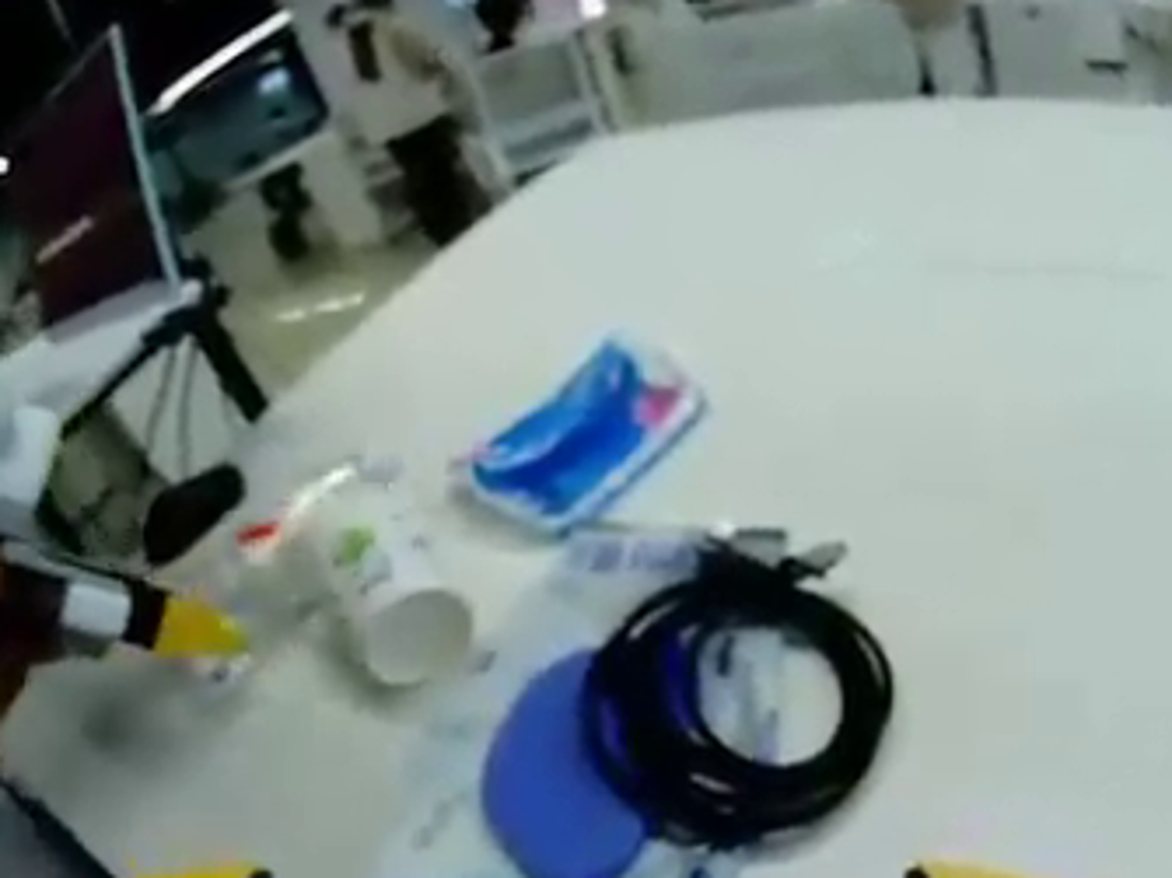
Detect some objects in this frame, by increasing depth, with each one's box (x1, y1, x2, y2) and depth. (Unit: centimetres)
- coiled black cable: [581, 542, 896, 850], 25.4 cm
- white paper cup: [283, 469, 472, 686], 32.7 cm
- blue tissue pack: [455, 336, 707, 535], 40.2 cm
- black monitor: [3, 31, 178, 325], 50.6 cm

